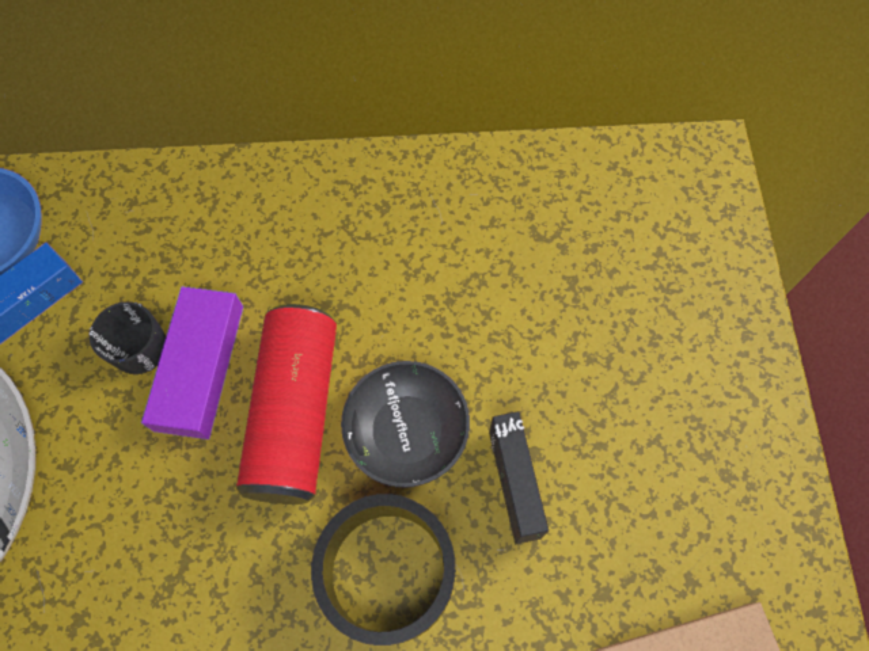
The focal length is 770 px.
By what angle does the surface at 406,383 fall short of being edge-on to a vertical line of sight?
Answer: 56°
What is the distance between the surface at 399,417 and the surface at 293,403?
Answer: 0.084 meters
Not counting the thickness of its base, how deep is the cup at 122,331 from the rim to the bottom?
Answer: 0.031 meters
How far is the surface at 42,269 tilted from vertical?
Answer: 90°
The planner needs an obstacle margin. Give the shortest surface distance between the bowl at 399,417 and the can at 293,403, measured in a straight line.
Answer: 0.012 meters
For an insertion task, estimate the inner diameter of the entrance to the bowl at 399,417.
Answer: 0.086 meters
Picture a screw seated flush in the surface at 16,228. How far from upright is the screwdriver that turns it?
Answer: 0°
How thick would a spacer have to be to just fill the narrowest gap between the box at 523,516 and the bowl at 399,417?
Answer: 0.014 meters
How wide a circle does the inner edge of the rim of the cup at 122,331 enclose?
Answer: 0.043 meters
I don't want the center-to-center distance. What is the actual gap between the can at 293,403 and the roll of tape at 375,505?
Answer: 0.023 meters
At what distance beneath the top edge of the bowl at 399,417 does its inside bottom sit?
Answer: 0.021 meters
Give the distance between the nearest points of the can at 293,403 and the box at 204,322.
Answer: 0.027 meters
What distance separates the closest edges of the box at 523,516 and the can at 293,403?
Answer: 0.116 meters
